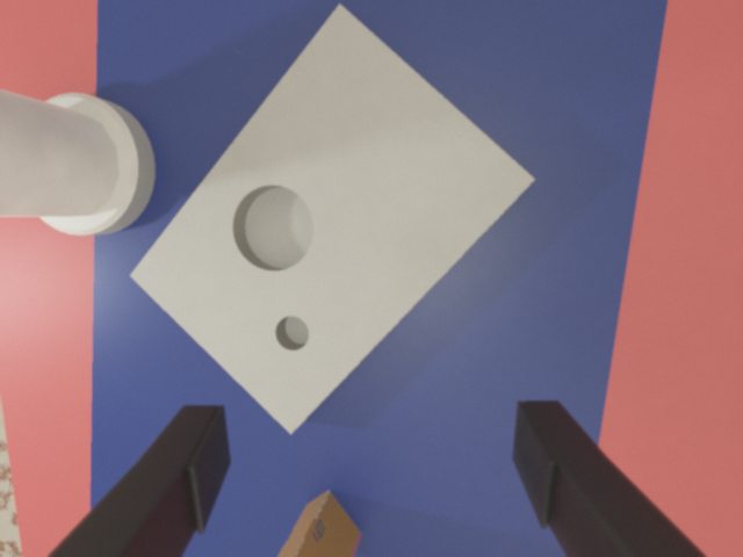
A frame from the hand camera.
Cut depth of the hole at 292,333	0.017 m
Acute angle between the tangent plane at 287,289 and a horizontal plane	0 degrees
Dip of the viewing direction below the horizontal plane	77 degrees
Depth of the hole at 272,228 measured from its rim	0.017 m
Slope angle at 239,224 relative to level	89 degrees
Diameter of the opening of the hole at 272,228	0.051 m
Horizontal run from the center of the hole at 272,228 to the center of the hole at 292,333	0.064 m
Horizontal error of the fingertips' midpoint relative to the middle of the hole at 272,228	0.102 m
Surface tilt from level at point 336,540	90 degrees
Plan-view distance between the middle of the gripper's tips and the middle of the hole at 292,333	0.085 m
